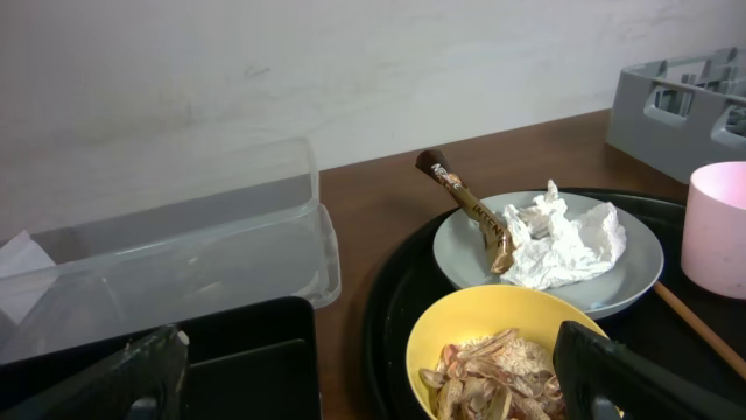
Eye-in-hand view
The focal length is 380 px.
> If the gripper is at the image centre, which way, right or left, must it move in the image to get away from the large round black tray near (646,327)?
left
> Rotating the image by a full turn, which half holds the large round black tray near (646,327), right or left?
right
